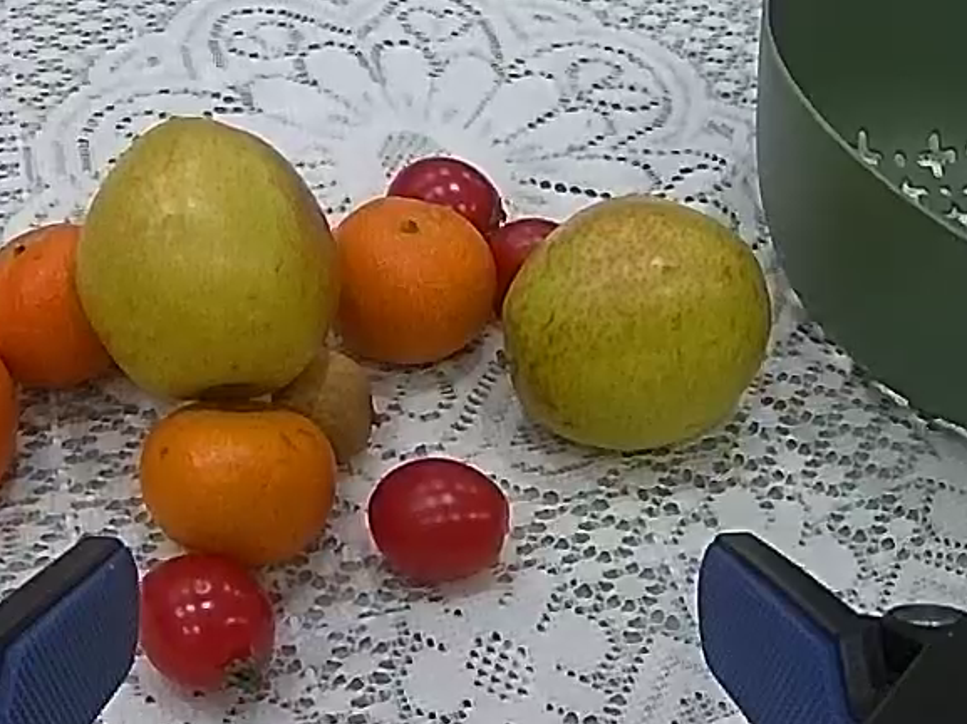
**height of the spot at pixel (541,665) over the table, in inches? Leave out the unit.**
0.0

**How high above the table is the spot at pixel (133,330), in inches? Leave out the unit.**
2.0

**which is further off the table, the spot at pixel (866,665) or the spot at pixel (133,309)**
spot at pixel (866,665)

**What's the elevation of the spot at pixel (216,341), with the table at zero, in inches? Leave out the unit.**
2.0

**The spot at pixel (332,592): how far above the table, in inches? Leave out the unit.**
0.0

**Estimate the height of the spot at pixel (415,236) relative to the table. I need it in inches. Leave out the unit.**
1.4

